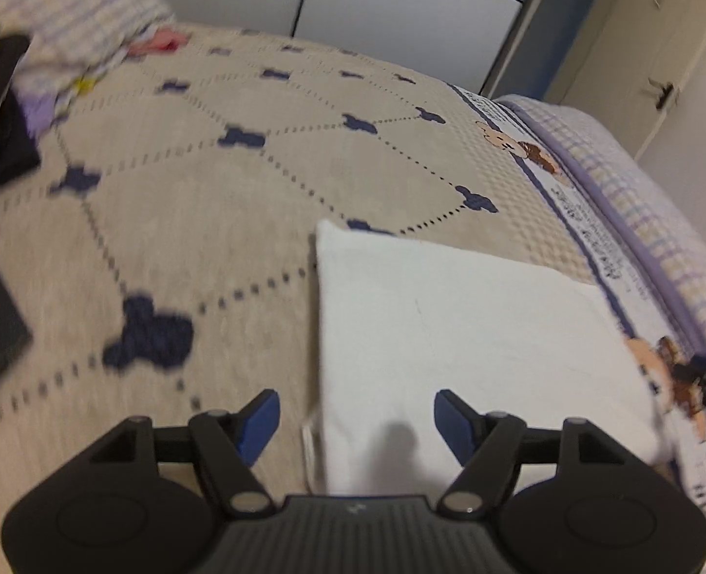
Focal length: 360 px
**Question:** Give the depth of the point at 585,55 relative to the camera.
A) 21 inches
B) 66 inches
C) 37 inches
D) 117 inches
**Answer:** B

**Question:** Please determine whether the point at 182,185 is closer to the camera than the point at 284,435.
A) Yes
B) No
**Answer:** B

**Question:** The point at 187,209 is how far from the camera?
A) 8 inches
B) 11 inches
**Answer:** B

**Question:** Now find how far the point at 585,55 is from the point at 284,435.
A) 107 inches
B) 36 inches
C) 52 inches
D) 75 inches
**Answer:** A

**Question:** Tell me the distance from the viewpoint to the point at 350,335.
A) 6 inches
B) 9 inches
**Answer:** B

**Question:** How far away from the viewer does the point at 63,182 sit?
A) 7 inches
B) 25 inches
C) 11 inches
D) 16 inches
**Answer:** C

